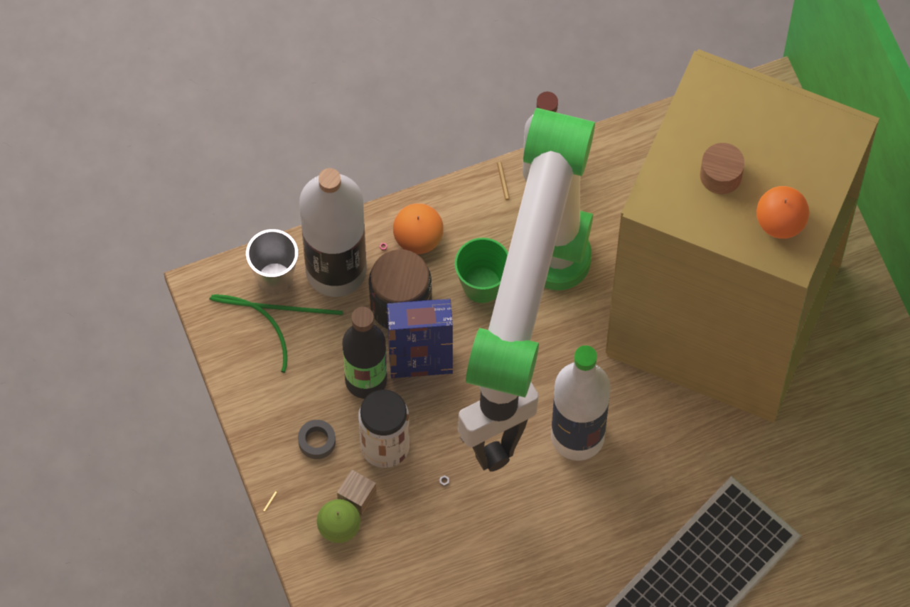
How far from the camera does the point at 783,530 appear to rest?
490.1cm

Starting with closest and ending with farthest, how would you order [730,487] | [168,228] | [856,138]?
1. [856,138]
2. [730,487]
3. [168,228]

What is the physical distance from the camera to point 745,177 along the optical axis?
4593mm

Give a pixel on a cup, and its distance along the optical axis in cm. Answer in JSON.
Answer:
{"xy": [272, 260], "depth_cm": 506.1}

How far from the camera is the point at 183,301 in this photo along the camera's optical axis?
5.051 m

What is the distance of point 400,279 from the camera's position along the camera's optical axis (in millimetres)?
4949

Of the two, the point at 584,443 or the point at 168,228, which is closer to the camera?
the point at 584,443

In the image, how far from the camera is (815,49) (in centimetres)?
504.5

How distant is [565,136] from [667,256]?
8.57 inches

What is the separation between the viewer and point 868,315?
5.045 metres

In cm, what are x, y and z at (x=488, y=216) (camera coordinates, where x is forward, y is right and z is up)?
(510.3, 4.9, 12.6)

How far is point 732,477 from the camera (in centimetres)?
493.4

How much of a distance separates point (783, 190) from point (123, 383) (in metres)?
1.653

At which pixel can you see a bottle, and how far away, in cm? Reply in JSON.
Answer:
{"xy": [364, 355], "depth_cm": 485.4}

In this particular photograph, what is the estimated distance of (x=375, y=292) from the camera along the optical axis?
4955mm

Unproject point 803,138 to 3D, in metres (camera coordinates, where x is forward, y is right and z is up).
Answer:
(4.615, 0.455, 0.216)

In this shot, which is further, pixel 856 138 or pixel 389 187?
pixel 389 187

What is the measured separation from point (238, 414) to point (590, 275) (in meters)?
0.544

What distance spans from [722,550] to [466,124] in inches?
52.97
